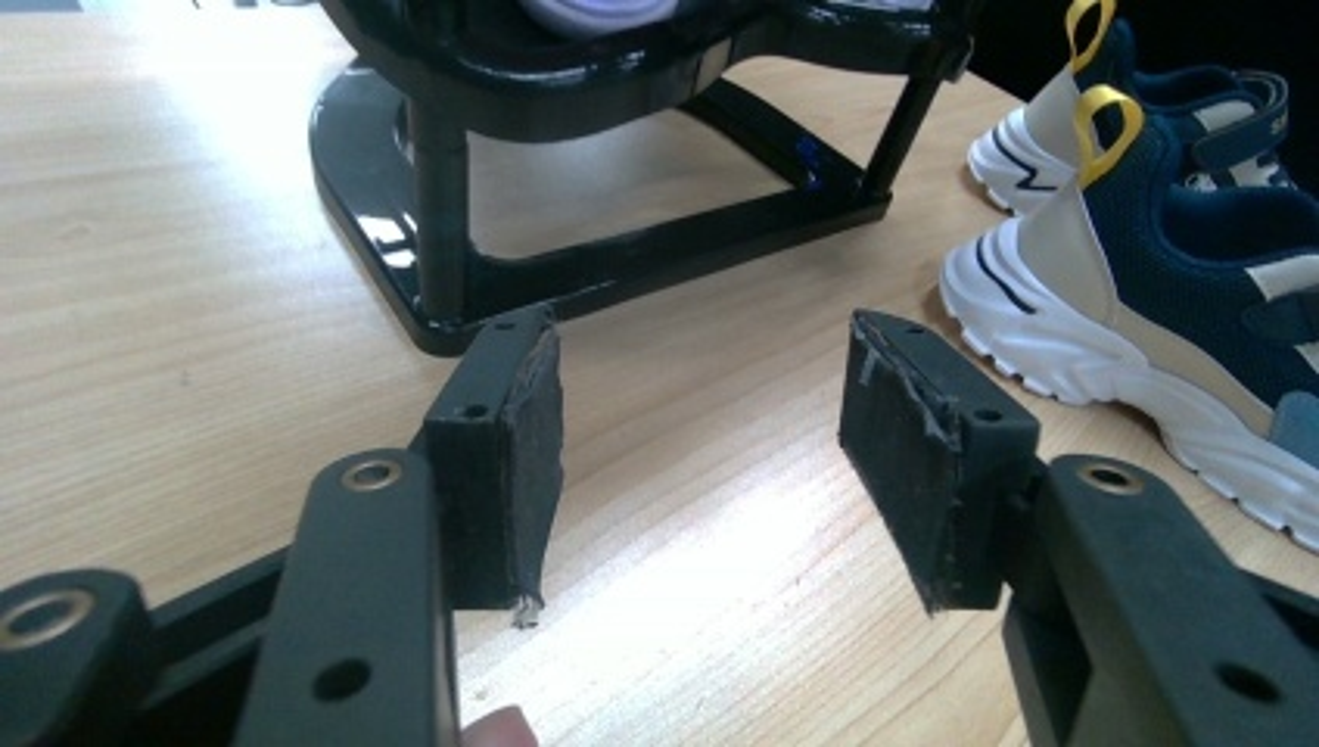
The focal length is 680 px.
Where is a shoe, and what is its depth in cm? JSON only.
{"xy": [1133, 297], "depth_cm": 25.5}
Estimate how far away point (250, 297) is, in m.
0.240
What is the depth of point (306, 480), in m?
0.196
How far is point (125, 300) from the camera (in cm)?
22.8
